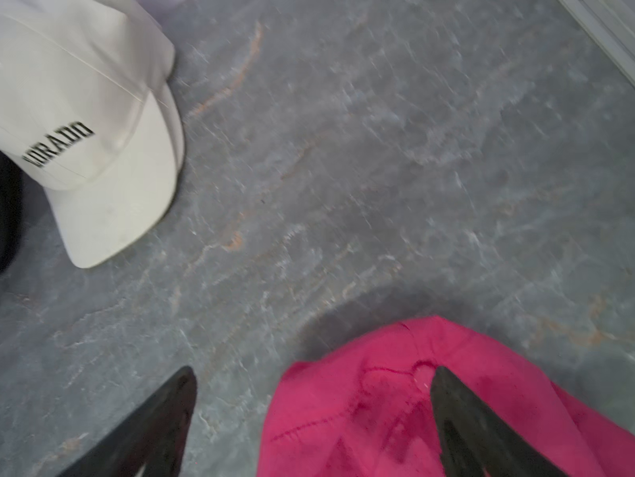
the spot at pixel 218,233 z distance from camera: 0.248 m
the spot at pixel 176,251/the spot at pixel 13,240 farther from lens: the spot at pixel 13,240
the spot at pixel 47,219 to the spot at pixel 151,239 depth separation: 0.049 m
